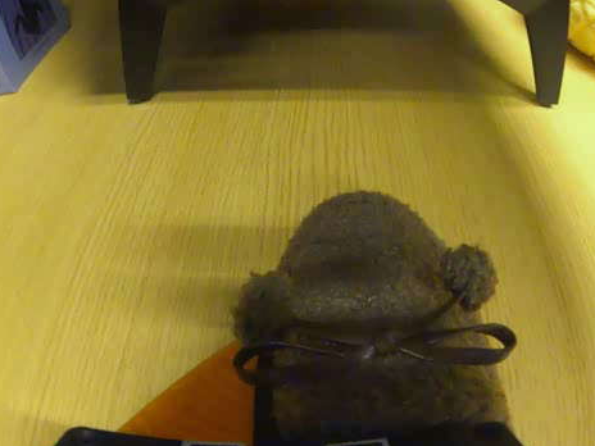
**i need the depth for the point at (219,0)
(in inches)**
Approx. 17.0 inches.

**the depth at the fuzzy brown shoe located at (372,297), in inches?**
Approx. 4.9 inches.

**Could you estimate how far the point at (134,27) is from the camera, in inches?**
Approx. 10.8 inches.

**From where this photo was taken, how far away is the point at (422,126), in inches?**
Approx. 11.2 inches.

